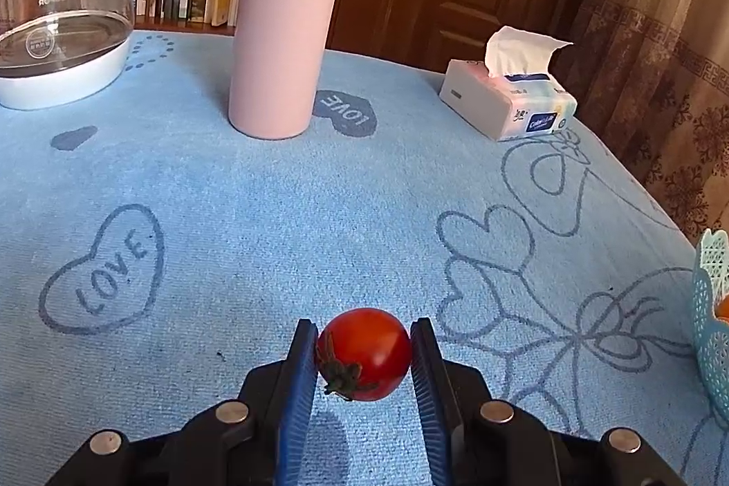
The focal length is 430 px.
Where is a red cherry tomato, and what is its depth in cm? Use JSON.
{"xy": [366, 354], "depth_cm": 10.9}
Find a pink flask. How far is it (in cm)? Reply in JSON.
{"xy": [289, 21], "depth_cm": 24.0}
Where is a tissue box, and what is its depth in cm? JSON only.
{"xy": [510, 98], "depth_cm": 35.3}
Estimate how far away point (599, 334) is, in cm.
21.8
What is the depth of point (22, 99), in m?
0.24
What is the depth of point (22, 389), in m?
0.12
